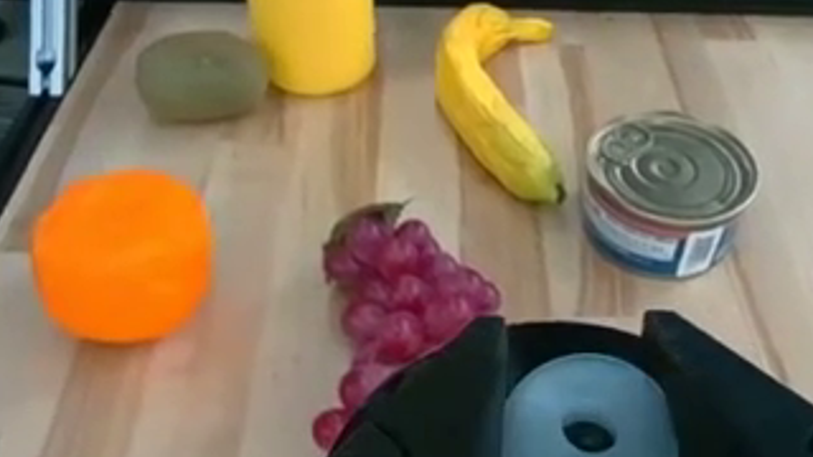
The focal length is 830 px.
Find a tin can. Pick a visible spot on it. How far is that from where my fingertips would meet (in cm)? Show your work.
Where the fingertips would meet: pixel (591, 358), depth ≈ 10.9 cm
Tin can: pixel (671, 189), depth ≈ 39.8 cm
Forward = object depth - fingertip depth = 39.8 - 10.9 = 28.9 cm
Right of the fingertips ≈ 6.7 cm
Down from the fingertips ≈ -3.2 cm
Total distance = sqrt(forward^2 + right^2 + down^2) = sqrt(28.9^2 + 6.7^2 + (-3.2)^2) = 29.8 cm
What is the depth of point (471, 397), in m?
0.08
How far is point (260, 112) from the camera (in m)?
0.49
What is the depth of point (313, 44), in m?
0.48
